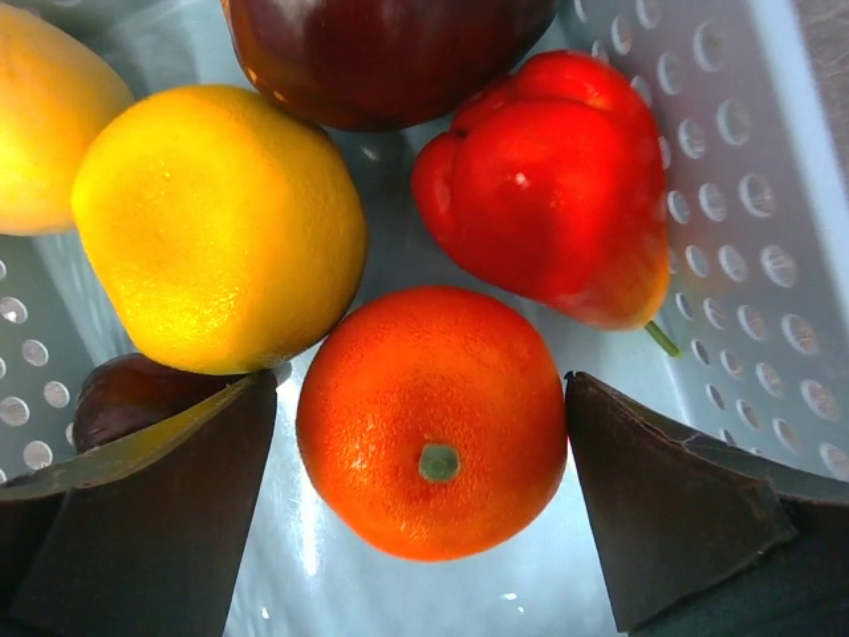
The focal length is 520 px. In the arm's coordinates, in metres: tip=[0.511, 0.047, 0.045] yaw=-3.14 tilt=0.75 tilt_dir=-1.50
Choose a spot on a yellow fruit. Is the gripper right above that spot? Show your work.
Yellow fruit: pixel (63, 93)
Spot straight below the gripper: (418, 378)
Error right in the image: about -0.091 m
Error up in the image: about 0.077 m
Image right, in the arm's axes = (cos(yaw), sin(yaw)) = (cos(-3.14), sin(-3.14)) = (-1.000, -0.002)
Image up, in the arm's axes = (-sin(yaw), cos(yaw)) = (0.002, -1.000)
Move = error right * image right + error up * image up = -0.091 * (-1.000, -0.002) + 0.077 * (0.002, -1.000) = (0.091, -0.077) m
Goal = tip + move = (0.511, 0.047) + (0.091, -0.077) = (0.602, -0.030) m
Distance to move = sqrt(0.091^2 + (-0.077)^2) = 0.119 m
Lined up (within 0.02 m)? 0.119 >= 0.02, so no
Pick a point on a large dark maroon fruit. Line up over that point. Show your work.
Large dark maroon fruit: pixel (354, 65)
Spot straight below the gripper: (418, 378)
Error right in the image: about -0.012 m
Error up in the image: about 0.076 m
Image right, in the arm's axes = (cos(yaw), sin(yaw)) = (cos(-3.14), sin(-3.14)) = (-1.000, -0.002)
Image up, in the arm's axes = (-sin(yaw), cos(yaw)) = (0.002, -1.000)
Move = error right * image right + error up * image up = -0.012 * (-1.000, -0.002) + 0.076 * (0.002, -1.000) = (0.012, -0.076) m
Goal = tip + move = (0.511, 0.047) + (0.012, -0.076) = (0.523, -0.029) m
Distance to move = sqrt(0.012^2 + (-0.076)^2) = 0.077 m
Lined up before the move (within 0.02 m)? 0.077 >= 0.02, so no
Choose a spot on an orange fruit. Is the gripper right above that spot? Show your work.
Orange fruit: pixel (431, 410)
Spot straight below the gripper: (418, 378)
Error right in the image: about 0.006 m
Error up in the image: about 0.002 m
Image right, in the arm's axes = (cos(yaw), sin(yaw)) = (cos(-3.14), sin(-3.14)) = (-1.000, -0.002)
Image up, in the arm's axes = (-sin(yaw), cos(yaw)) = (0.002, -1.000)
Move = error right * image right + error up * image up = 0.006 * (-1.000, -0.002) + 0.002 * (0.002, -1.000) = (-0.006, -0.002) m
Goal = tip + move = (0.511, 0.047) + (-0.006, -0.002) = (0.505, 0.045) m
Distance to move = sqrt((-0.006)^2 + (-0.002)^2) = 0.006 m
Lined up (within 0.02 m)? 0.006 < 0.02, so yes
